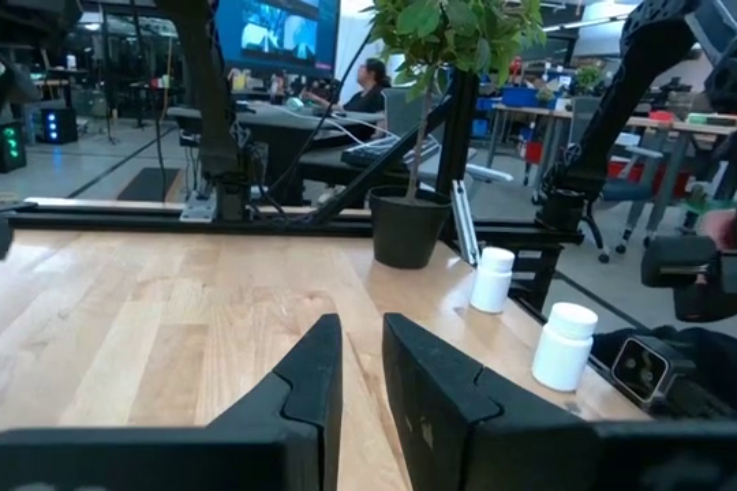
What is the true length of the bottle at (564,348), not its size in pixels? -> Approximately 8.0 cm.
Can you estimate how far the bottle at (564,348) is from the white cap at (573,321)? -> Approximately 2.6 cm.
